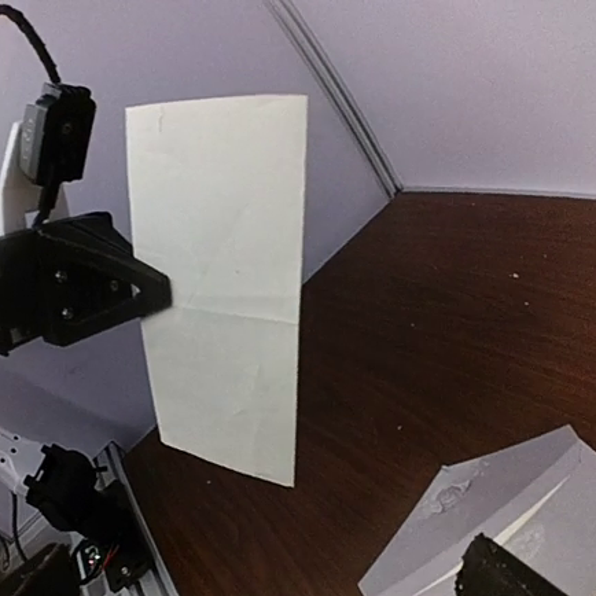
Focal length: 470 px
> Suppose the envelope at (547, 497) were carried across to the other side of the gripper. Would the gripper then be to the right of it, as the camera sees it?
yes
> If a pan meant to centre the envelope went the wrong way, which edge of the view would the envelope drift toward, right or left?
right
